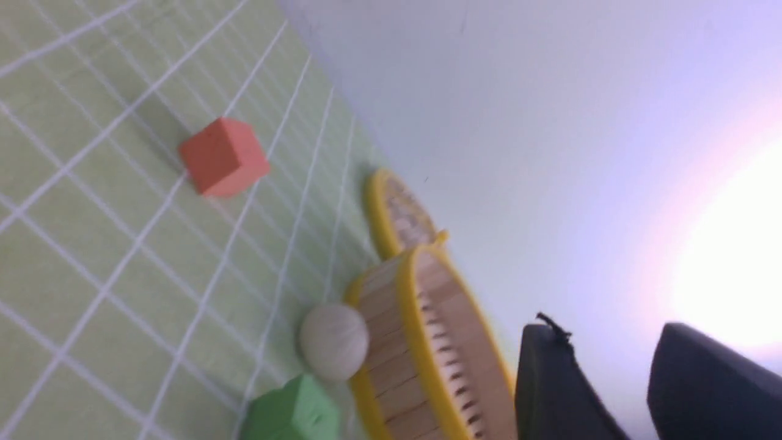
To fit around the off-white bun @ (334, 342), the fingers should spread 1.8 inches.
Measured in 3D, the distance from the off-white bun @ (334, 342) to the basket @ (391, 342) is 2.3 inches.
